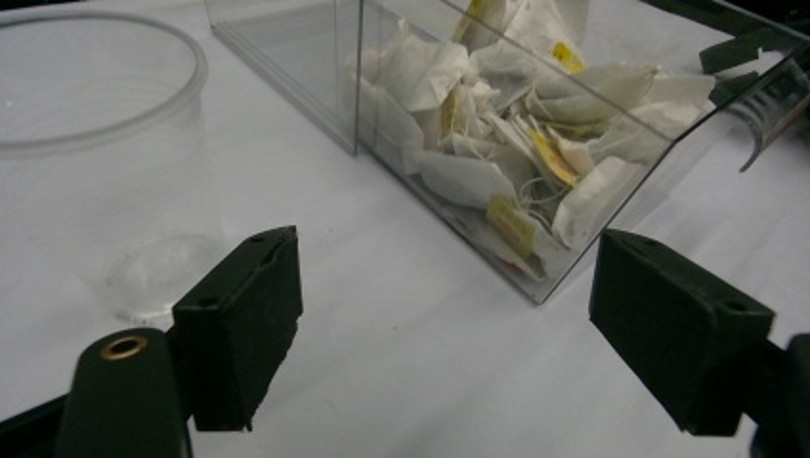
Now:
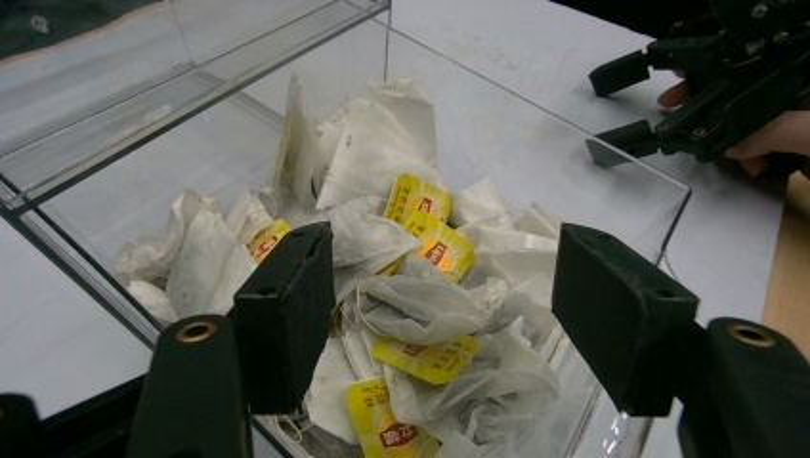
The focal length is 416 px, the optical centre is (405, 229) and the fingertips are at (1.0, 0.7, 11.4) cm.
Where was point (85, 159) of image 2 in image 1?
out of view
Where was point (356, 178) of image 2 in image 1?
[528, 33]
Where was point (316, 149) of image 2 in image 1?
[504, 7]
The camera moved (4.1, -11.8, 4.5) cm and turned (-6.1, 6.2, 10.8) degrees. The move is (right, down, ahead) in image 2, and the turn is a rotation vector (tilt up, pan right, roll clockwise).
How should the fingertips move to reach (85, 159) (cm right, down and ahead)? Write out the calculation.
Match in image 1: out of view, so can't triangulate
Depth ~ 11.1 cm
Right of the camera = (x - centre x) * depth / focal length = (85 - 405) * 11.1 / 416 = -8.5 cm
Down from the camera = (y - centre y) * depth / focal length = (159 - 229) * 11.1 / 416 = -1.9 cm
Offset = (right, down, depth) - fingertips = (-8.5, -1.9, 11.1) - (1.0, 0.7, 11.4) = (-9.5, -2.6, -0.3) cm
Is that point where the fingertips would close? no
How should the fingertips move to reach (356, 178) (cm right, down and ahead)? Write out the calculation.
Match in image 1: (528, 33)
Lens distortion: small
Without the rotation = (528, 33) rotated by (6.1, -6.2, -10.8) degrees = (442, -36)
Parallax in y = -36 - 178 = -214 px
Pixels from centre = -36 - 229 = -265 px
Depth = (focal length * move down - pixels from centre * move ahead) / parallax = (416 * (-11.8) - (-265) * 4.5) / (-214) = (-4908.8 - (-1192.5)) / (-214) = -3716.3 / (-214) = 17.4 cm
Right of the camera = (x - centre x) * depth / focal length = (356 - 405) * 17.4 / 416 = -2.0 cm
Down from the camera = (y - centre y) * depth / focal length = (178 - 229) * 17.4 / 416 = -2.1 cm
Offset = (right, down, depth) - fingertips = (-2.0, -2.1, 17.4) - (1.0, 0.7, 11.4) = (-3.0, -2.8, 6.0) cm
Is that point where the fingertips would close? no
